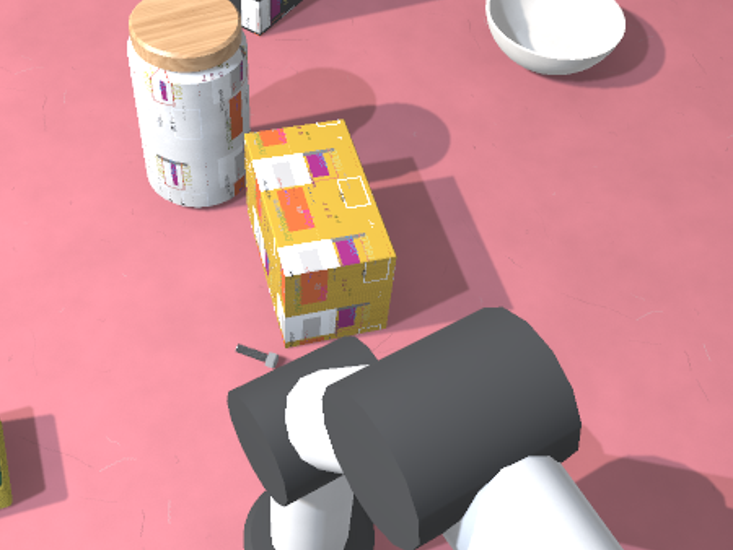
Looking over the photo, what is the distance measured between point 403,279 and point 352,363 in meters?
0.27

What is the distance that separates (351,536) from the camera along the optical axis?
0.51 meters

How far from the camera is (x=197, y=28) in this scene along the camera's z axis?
597mm

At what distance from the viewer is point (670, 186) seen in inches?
29.03

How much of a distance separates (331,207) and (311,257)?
42mm

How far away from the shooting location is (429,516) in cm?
26.3

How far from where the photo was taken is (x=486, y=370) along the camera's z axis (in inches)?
10.81

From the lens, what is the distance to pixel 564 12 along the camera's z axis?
838 mm

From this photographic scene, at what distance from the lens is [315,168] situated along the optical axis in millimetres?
617

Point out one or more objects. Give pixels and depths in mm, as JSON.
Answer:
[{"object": "jar", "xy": [191, 93], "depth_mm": 601}, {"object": "bowl", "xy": [554, 21], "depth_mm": 840}, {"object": "box", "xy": [318, 233], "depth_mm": 584}]

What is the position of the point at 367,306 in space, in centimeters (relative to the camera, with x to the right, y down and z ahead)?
(0.1, 2.0, 61.2)

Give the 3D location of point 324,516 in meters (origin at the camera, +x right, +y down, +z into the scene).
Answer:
(-0.019, 0.113, 0.452)

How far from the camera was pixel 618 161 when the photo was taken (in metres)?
0.75
